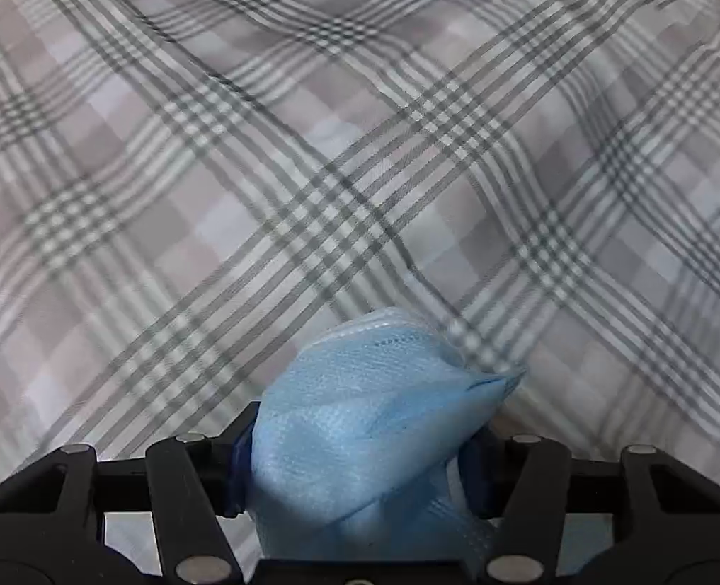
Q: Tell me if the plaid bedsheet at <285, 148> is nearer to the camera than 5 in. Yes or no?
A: No.
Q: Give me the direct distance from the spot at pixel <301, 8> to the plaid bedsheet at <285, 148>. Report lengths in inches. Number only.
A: 5.5
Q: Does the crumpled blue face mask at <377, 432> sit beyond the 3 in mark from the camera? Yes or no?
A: Yes.
